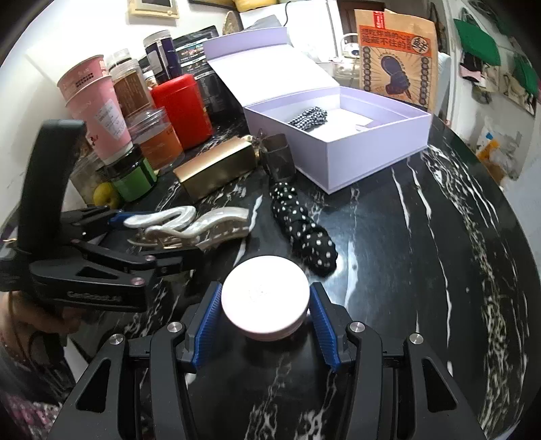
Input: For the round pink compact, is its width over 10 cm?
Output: No
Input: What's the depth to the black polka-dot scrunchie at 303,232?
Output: 15.8 cm
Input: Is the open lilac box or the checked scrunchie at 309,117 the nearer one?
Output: The open lilac box
